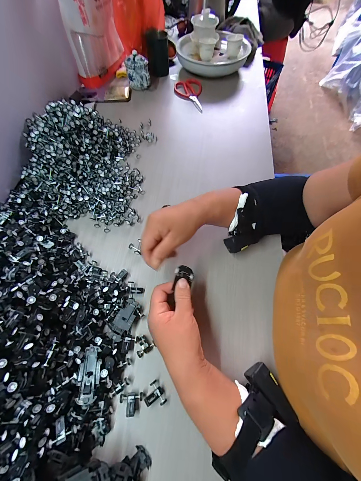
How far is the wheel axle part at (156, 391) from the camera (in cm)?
28.4
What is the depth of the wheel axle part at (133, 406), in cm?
27.8
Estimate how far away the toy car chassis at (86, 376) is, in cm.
27.5
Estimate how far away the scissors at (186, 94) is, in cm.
64.5
